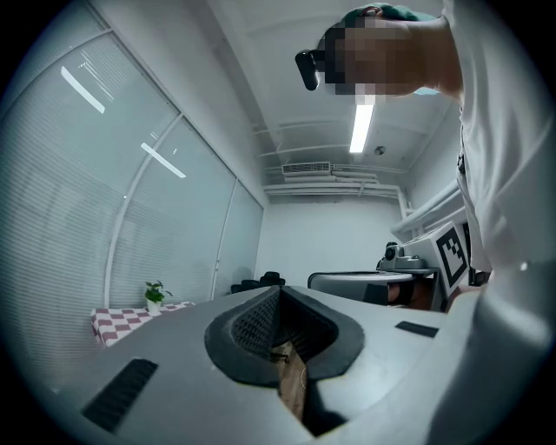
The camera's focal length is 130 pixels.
<question>How far is pixel (x=184, y=225) from where the picture was taken? [m]</question>
<answer>1.07</answer>
<question>depth from camera for pixel (x=287, y=217)
[m]</question>
<answer>2.81</answer>
<question>Estimate depth: pixel (x=221, y=116). [m]</question>
<answer>1.36</answer>
<question>Tell me how far into the scene pixel (x=297, y=209) sits, measured from the camera. [m]</question>
<answer>2.84</answer>
<question>Okay, pixel (x=191, y=130) versus pixel (x=354, y=189): which one's closer to the camera?</question>
<answer>pixel (x=191, y=130)</answer>
<question>Is pixel (x=261, y=182) less than 1.1 m out from the lens?</question>
<answer>no</answer>
